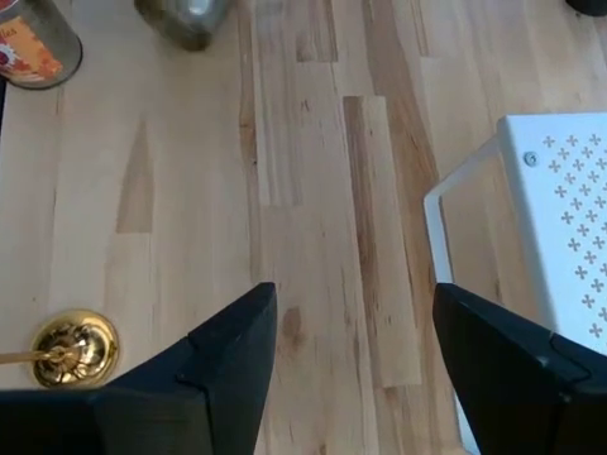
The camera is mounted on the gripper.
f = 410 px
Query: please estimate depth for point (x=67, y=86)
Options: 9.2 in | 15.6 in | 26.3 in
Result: 15.6 in
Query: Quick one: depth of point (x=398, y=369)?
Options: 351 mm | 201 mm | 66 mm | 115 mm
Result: 351 mm
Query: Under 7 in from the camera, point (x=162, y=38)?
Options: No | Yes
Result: No
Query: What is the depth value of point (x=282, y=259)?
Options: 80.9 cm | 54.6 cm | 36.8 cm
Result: 36.8 cm
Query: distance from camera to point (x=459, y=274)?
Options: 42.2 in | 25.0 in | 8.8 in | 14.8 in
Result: 14.8 in
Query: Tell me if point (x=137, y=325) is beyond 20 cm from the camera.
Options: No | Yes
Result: Yes
